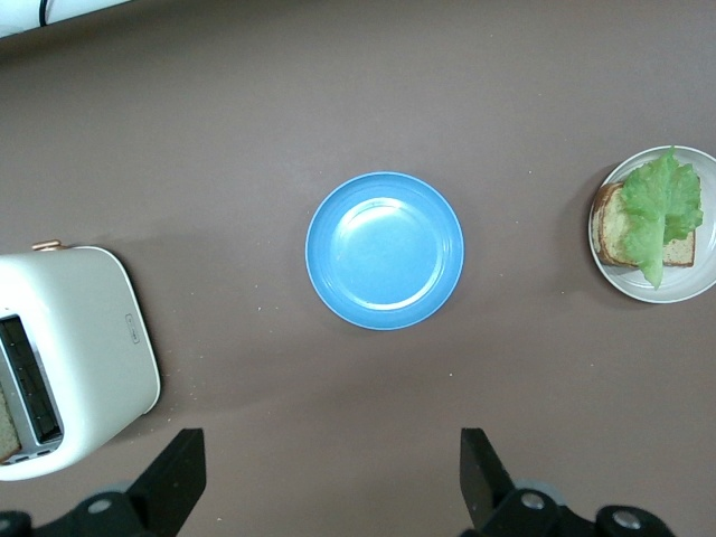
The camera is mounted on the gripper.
Q1. camera to the spot at pixel (229, 186) distance pls
No need to be exact.
A1. 22 inches

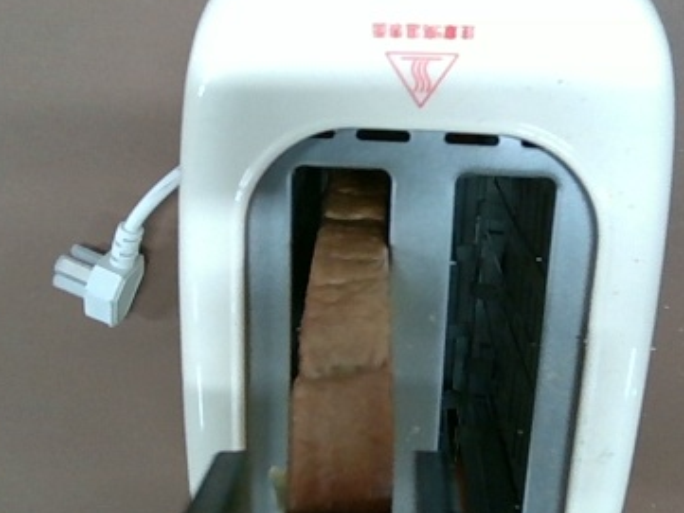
Q2. camera to the spot at pixel (74, 188) distance pls
No need to be exact.
A2. 14 inches

